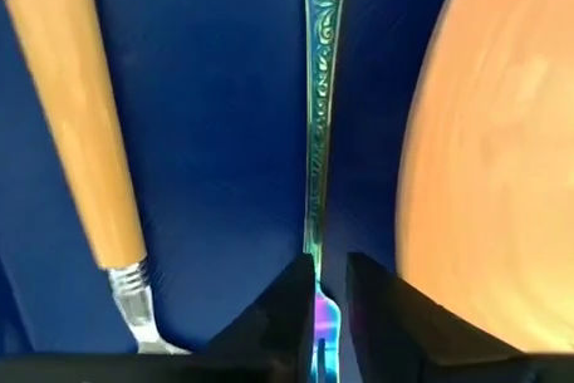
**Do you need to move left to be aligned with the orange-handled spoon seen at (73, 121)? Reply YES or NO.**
YES

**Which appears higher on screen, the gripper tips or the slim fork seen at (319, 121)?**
the slim fork seen at (319, 121)

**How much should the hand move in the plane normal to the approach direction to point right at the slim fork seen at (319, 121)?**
left by 0.002 m and up by 0.037 m

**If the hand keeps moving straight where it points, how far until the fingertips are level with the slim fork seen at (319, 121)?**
0.012 m

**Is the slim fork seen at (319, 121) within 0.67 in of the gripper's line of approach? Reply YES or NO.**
NO

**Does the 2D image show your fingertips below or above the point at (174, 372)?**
above

